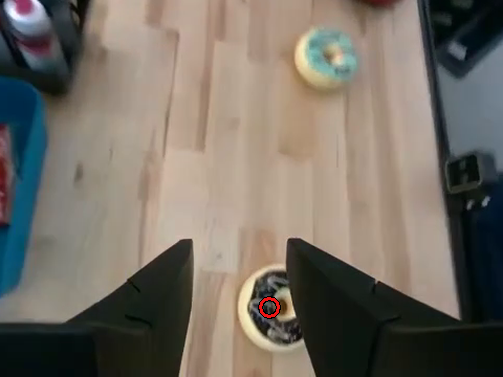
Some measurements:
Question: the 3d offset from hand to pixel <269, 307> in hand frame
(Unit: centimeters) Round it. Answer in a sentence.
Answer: Pixel <269, 307> is 4 centimeters right, 16 centimeters down and 17 centimeters forward.

